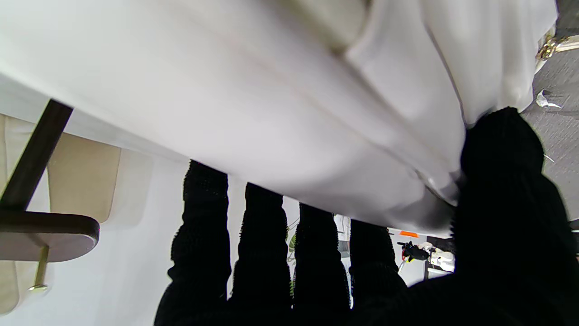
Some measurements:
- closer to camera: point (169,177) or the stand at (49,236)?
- The stand at (49,236), by the look of it.
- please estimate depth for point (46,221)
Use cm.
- Its depth is about 17.1 cm.
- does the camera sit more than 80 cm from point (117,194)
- No
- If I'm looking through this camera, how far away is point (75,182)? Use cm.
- Looks like 33.9 cm.
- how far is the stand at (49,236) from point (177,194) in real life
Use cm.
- I get 30.2 cm.
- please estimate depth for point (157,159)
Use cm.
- I'd estimate 43.9 cm.
